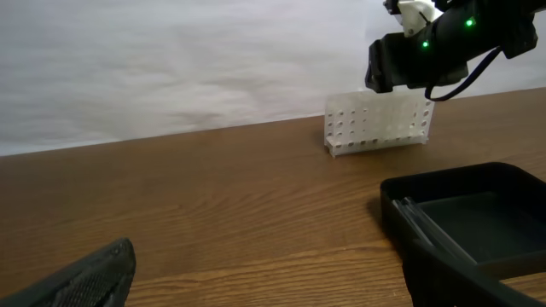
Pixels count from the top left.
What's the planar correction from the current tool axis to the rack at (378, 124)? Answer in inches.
Go 6.9 inches right and 3.4 inches down.
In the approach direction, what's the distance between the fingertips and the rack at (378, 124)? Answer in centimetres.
Estimated 37.5 centimetres.
